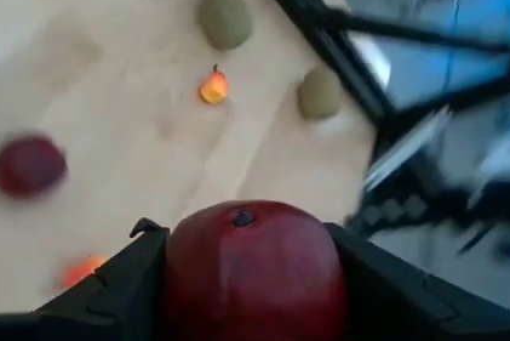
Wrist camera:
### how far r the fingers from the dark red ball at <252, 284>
1.3 in

